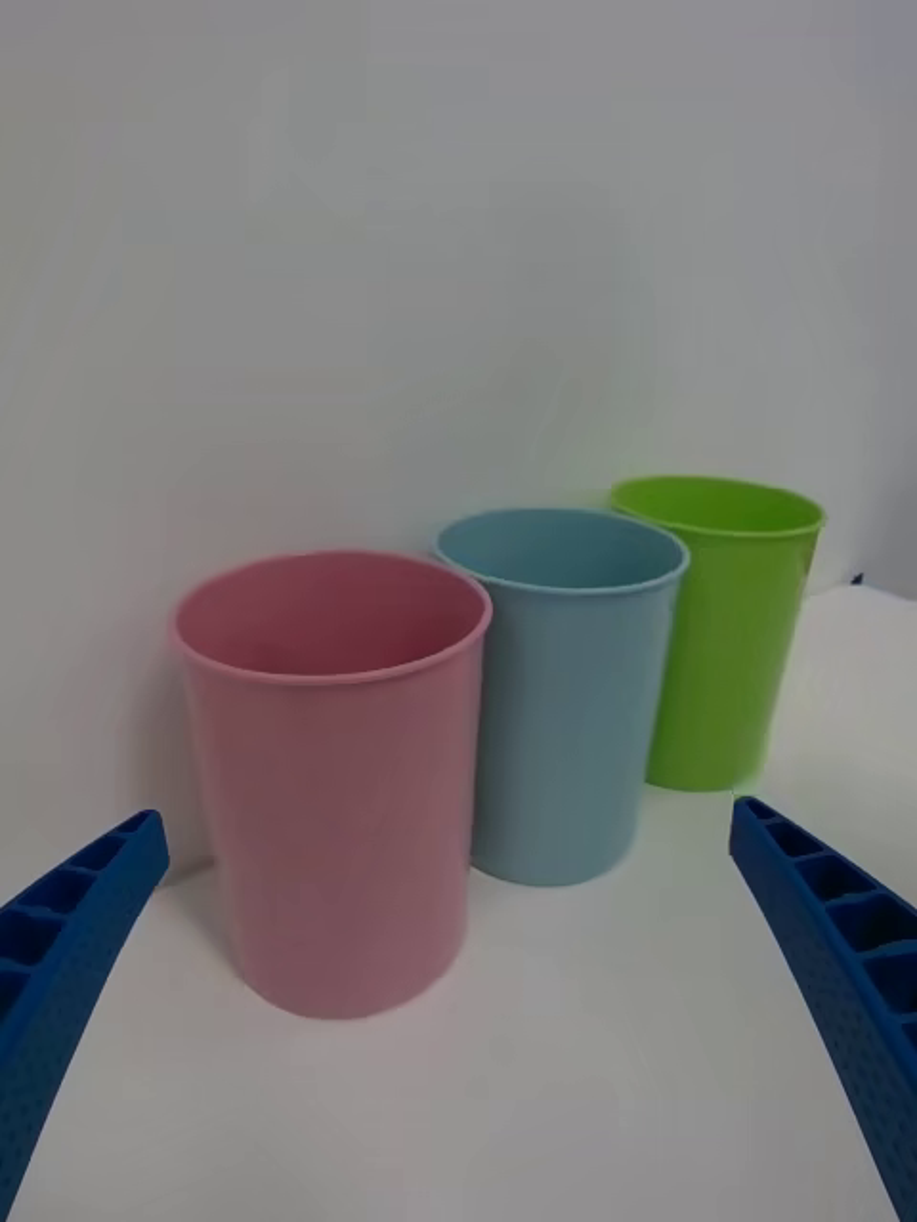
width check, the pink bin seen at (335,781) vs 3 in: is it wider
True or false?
True

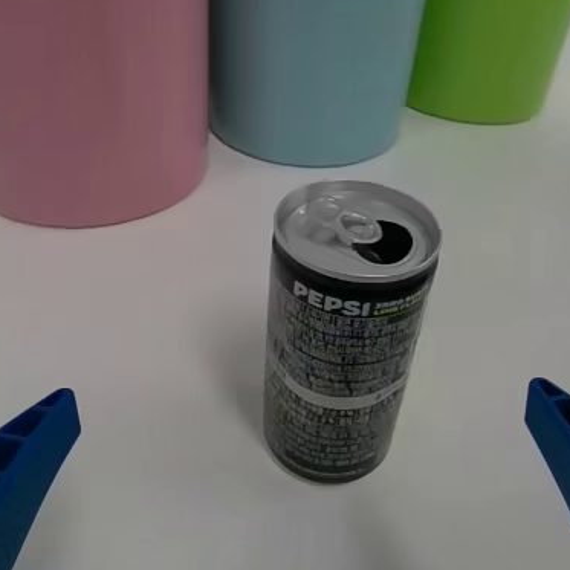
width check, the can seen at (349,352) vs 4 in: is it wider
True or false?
False

